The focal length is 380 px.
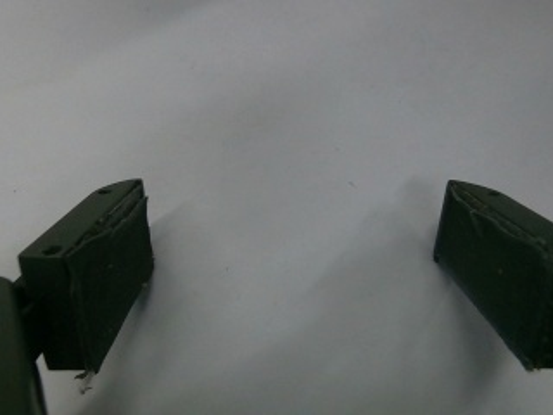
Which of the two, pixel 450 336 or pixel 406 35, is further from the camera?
pixel 406 35

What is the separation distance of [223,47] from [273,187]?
2.41 inches

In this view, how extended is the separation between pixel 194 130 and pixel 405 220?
0.07 metres

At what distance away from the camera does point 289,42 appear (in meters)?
0.14

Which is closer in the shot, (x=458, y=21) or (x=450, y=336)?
(x=450, y=336)

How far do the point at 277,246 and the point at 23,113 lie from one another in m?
0.10

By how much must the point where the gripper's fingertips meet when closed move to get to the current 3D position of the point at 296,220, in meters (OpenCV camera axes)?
(0.003, 0.008, 0.001)

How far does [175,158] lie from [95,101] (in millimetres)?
37

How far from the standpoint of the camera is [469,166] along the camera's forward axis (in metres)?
0.12

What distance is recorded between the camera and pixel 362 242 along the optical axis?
10.6cm

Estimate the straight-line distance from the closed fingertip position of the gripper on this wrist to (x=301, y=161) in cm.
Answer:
1.4

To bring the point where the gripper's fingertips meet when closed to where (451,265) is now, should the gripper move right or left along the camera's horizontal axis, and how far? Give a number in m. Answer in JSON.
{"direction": "right", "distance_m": 0.039}

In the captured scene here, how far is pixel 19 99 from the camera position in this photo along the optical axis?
12.4 cm

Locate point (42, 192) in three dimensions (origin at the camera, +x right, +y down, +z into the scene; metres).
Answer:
(-0.069, -0.004, 0.109)

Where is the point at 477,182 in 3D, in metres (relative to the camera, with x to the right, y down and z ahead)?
(0.062, -0.008, 0.116)

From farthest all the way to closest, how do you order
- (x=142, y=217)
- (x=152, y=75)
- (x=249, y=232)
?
1. (x=152, y=75)
2. (x=249, y=232)
3. (x=142, y=217)

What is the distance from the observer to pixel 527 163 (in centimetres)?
12.0

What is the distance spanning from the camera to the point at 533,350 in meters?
0.07

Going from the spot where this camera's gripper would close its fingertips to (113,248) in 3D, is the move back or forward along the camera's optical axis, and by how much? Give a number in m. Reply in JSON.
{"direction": "back", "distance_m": 0.035}

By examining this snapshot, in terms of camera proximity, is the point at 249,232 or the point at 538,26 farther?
the point at 538,26

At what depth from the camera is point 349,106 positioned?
0.13m

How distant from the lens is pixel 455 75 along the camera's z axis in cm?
13.6

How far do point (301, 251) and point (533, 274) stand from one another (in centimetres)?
5.4

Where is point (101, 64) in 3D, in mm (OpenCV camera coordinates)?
(-62, -51, 131)

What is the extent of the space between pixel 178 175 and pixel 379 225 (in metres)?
0.06

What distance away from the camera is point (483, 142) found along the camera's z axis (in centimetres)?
12.3

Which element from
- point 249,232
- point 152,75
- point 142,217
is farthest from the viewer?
point 152,75
